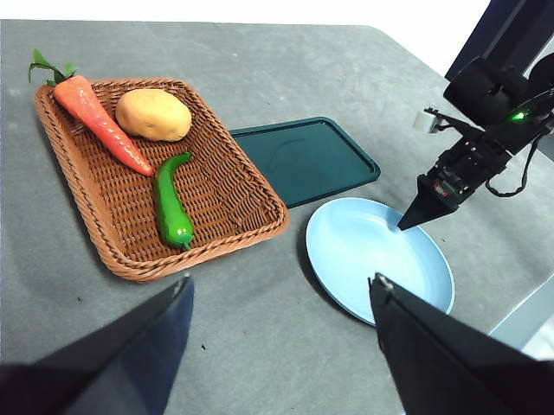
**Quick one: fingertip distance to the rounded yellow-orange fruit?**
0.412 meters

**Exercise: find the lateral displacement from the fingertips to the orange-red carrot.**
0.210 meters to the left

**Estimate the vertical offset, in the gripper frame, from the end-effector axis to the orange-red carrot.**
0.004 meters up

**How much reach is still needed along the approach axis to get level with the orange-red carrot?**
0.342 meters

